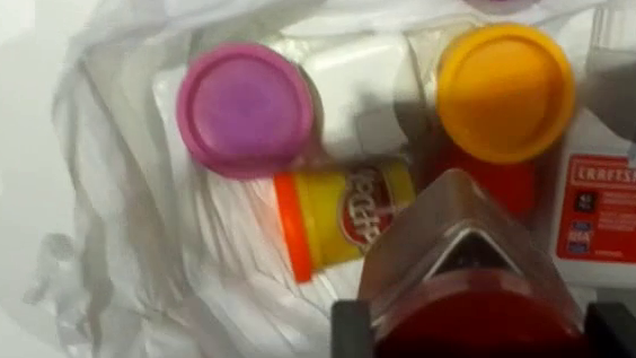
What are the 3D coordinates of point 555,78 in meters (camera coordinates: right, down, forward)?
(0.088, -0.037, 0.310)

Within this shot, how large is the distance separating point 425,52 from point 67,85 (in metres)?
0.15

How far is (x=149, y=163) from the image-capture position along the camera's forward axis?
0.34 meters

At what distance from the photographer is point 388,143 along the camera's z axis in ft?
1.11

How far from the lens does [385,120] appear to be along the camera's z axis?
0.34 meters

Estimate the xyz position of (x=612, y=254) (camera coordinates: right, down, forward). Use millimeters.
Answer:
(123, 32, 343)

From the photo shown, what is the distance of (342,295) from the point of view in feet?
1.24

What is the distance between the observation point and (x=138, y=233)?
0.30 meters

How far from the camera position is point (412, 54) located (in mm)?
336

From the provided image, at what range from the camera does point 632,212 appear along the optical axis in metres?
0.34

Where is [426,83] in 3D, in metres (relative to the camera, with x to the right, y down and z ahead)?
(0.045, -0.040, 0.348)

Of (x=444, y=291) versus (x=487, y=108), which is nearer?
(x=444, y=291)

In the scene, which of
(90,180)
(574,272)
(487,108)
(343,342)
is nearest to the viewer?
(343,342)

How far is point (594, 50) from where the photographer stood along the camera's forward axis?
1.116ft

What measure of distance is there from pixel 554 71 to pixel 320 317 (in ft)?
0.50

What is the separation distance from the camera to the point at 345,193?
1.102 feet

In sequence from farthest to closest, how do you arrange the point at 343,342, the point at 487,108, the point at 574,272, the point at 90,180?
the point at 574,272 → the point at 487,108 → the point at 90,180 → the point at 343,342

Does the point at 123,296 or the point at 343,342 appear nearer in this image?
the point at 343,342

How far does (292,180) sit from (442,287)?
181 mm

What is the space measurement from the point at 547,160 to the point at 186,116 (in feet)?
0.49

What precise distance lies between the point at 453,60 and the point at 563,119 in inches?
1.85

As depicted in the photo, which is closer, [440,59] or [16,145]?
[440,59]

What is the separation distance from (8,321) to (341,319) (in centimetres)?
29.0
